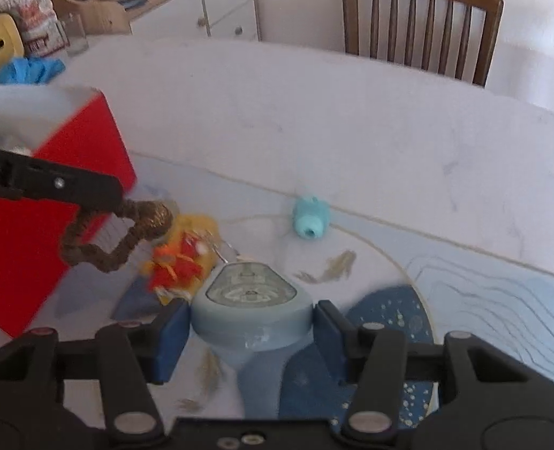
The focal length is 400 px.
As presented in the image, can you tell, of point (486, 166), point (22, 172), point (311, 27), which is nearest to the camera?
point (22, 172)

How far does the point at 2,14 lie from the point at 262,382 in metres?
0.81

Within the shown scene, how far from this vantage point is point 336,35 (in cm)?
116.5

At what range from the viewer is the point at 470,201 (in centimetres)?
34.3

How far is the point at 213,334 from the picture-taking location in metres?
0.12

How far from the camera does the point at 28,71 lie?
0.57 meters

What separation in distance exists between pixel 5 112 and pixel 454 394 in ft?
1.71

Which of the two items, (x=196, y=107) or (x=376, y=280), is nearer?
(x=376, y=280)

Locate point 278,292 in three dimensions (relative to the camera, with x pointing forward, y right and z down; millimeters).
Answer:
(135, 1, 23)

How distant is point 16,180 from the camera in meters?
0.14

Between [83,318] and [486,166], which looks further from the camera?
[486,166]

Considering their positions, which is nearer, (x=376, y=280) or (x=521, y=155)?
(x=376, y=280)

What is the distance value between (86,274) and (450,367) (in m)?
0.31

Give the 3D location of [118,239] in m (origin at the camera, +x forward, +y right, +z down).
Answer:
(0.340, -0.143, 0.014)

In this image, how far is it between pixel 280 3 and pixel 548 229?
3.721 feet

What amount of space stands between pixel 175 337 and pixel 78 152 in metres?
0.26

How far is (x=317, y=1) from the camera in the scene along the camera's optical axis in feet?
3.62

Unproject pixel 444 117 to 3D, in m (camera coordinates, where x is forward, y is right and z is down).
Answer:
(0.431, 0.198, -0.125)

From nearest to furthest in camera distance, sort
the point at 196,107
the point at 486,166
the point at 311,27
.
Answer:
the point at 486,166 → the point at 196,107 → the point at 311,27

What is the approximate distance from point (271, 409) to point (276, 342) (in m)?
0.14

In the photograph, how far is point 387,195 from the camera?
355 millimetres

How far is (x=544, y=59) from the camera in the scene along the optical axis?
2.990 feet

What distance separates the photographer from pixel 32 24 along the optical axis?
2.094 feet
